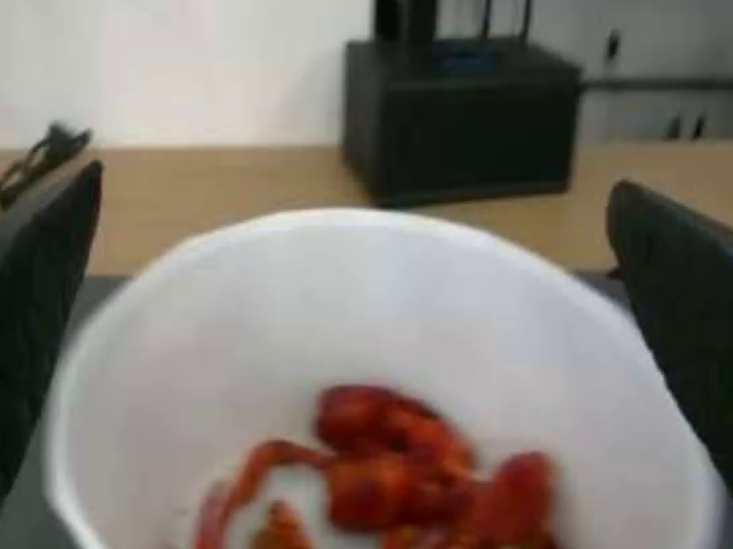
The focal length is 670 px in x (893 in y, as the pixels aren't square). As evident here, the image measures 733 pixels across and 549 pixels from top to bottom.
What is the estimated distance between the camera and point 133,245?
0.531m

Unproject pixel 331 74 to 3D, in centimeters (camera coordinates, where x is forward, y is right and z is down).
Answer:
(71.0, -3.9, -16.5)

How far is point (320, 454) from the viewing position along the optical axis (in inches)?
13.15

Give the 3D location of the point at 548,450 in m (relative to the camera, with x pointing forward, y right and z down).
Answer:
(0.302, 0.078, 0.057)

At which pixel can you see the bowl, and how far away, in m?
[356, 310], 0.345 m

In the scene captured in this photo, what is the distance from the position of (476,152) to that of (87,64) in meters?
0.403

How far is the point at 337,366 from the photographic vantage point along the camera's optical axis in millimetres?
347

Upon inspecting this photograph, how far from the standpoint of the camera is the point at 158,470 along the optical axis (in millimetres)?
284

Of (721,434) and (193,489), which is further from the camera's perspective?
(193,489)

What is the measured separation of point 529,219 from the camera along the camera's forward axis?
1.956 feet

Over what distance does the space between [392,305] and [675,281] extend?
0.234 metres

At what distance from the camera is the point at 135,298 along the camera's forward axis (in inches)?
11.22

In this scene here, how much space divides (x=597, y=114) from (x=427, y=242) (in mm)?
3095

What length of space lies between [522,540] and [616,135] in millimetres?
3261

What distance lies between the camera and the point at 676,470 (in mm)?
235

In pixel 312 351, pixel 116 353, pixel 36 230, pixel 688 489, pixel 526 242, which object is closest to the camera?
pixel 36 230

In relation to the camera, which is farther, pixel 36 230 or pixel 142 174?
pixel 142 174

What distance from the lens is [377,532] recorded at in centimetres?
29.8
